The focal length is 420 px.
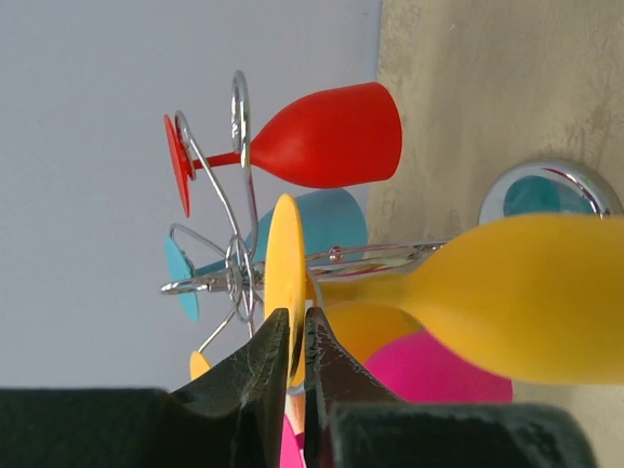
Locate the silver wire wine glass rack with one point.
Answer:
[236, 275]

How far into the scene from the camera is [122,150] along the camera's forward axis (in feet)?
1.738

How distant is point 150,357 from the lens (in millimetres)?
611

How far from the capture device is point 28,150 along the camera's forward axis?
484mm

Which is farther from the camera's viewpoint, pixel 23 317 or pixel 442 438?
pixel 23 317

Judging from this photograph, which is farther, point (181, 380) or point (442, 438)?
point (181, 380)

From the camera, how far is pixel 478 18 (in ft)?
1.530

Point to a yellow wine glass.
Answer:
(544, 295)

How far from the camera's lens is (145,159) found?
544 mm

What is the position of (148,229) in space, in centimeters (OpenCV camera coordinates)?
(-21.8, -0.6, 56.8)

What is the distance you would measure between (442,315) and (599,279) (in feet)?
0.197

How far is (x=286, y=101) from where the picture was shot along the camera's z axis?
2.010 feet

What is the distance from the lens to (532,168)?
40.6 cm

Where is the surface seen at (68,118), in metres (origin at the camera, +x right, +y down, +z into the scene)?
(-0.282, -0.134, 0.494)

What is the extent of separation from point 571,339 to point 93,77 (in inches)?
21.22

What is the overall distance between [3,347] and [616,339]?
0.623 metres

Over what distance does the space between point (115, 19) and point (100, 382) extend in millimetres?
469

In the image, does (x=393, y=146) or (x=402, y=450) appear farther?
(x=393, y=146)

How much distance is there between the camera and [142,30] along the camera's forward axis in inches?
20.02
